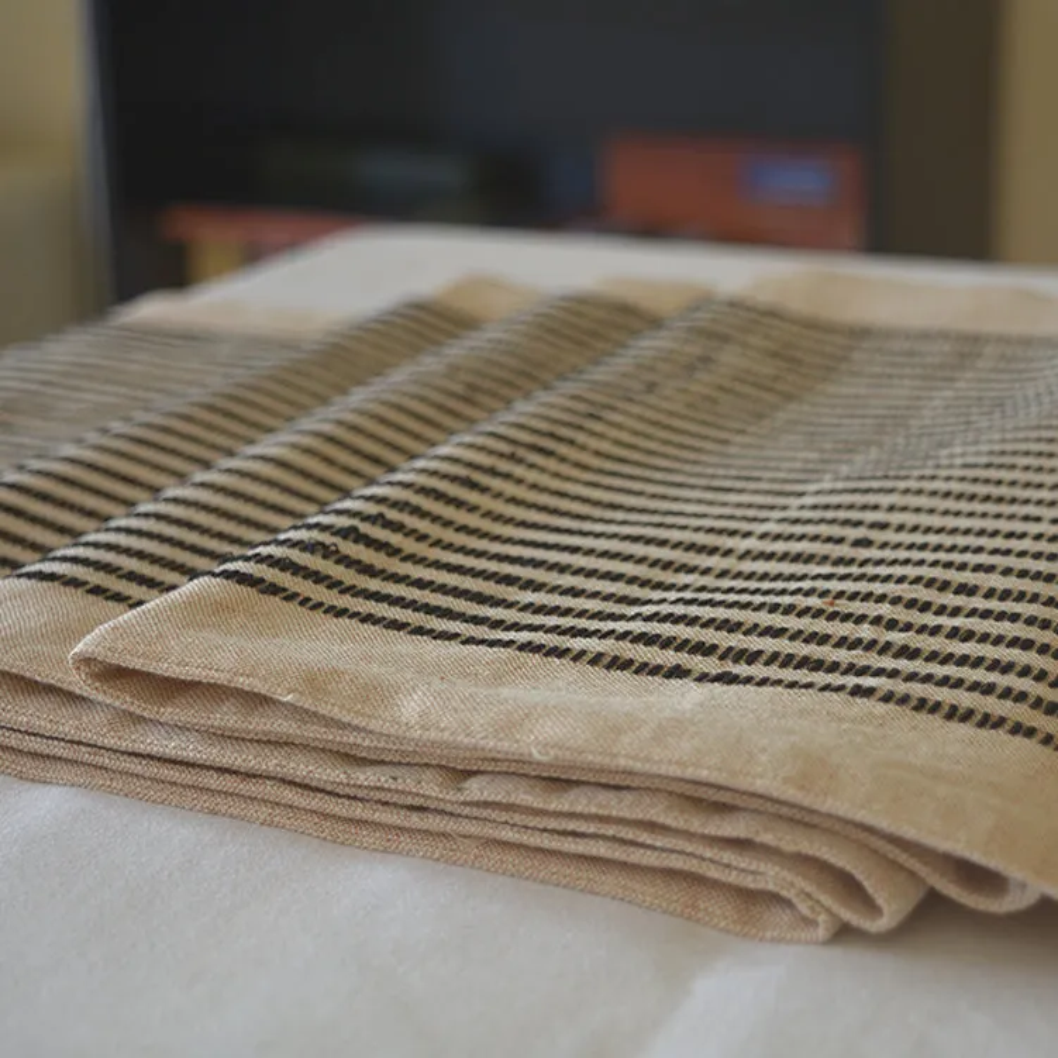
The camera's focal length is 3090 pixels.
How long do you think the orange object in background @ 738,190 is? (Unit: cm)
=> 28 cm
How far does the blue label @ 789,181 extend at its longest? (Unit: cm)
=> 10 cm
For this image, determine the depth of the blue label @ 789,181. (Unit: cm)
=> 326 cm
